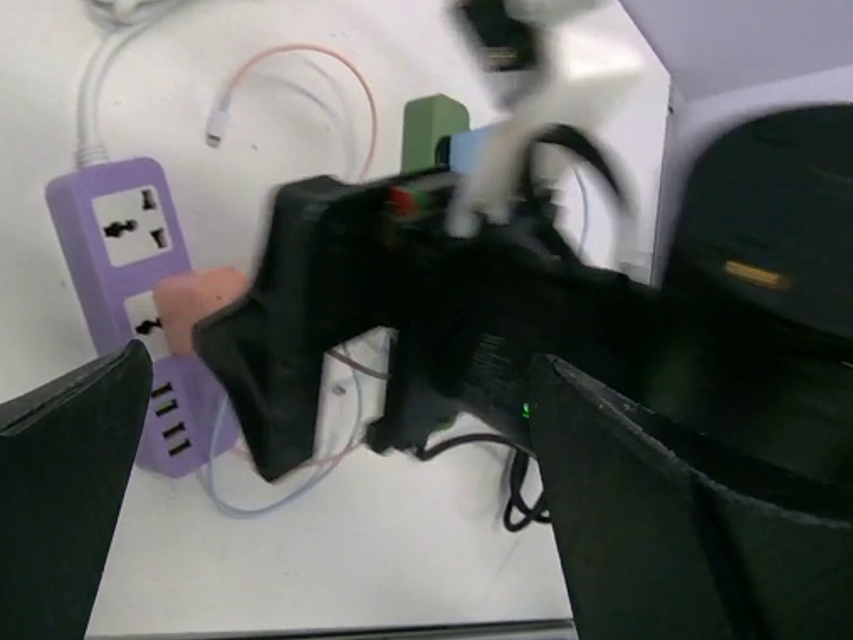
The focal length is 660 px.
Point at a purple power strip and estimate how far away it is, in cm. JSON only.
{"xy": [115, 215], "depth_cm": 31.0}
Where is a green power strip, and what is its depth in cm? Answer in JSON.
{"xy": [435, 118], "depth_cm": 48.5}
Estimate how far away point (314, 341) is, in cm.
18.7
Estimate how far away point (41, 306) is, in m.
0.31
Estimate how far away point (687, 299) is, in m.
0.12
